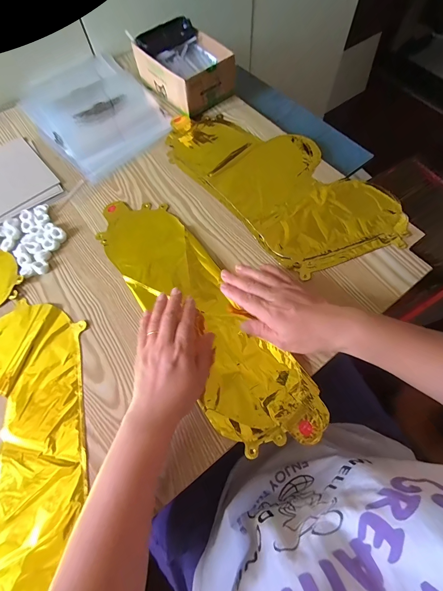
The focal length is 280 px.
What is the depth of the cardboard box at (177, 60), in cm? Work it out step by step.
Endpoints: (141, 33), (227, 98)
Actual size ≈ 21.9 cm
Size in pixels = √((227 − 141)² + (98 − 33)²) = 108 px
Depth = focal length × actual size / size in pixels = 280 × 21.9 / 108 = 56.8 cm
